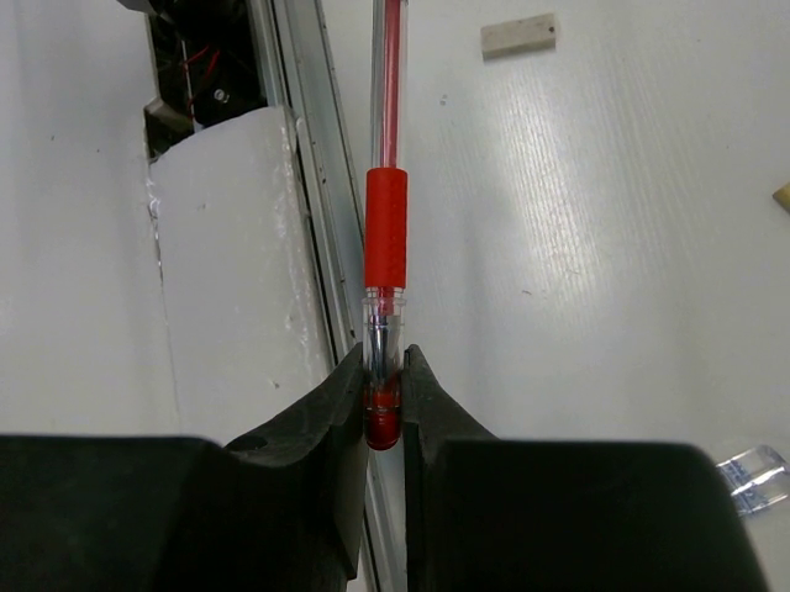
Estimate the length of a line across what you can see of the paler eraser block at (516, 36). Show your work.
True size ≈ 5.5 cm
Endpoints: (481, 43), (556, 30)
Size in pixels = sqrt((556 - 481)^2 + (43 - 30)^2) = 76 px
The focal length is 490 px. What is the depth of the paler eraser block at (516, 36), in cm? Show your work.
Depth = focal length * true size / size in pixels = 490 * 5.5 / 76 = 35.5 cm
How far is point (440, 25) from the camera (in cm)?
38.5
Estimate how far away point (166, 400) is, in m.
0.42
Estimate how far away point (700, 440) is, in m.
0.30
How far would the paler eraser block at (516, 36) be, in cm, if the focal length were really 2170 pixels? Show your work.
Depth = focal length * true size / size in pixels = 2170 * 5.5 / 76 = 157.0 cm
